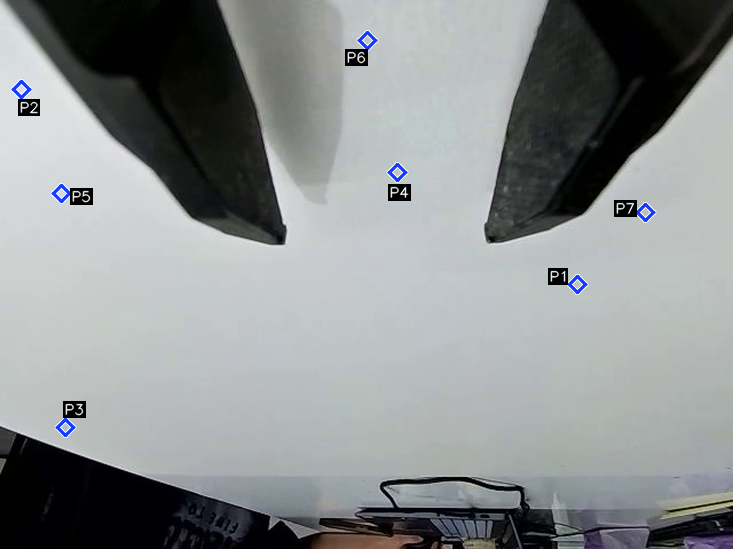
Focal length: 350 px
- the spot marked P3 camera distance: 13 in
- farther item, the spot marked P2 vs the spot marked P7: the spot marked P7
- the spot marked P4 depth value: 4 in
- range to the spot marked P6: 3 in
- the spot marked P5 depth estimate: 5 in
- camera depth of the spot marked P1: 6 in
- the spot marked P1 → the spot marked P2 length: 8 in
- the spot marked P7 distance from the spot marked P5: 8 in
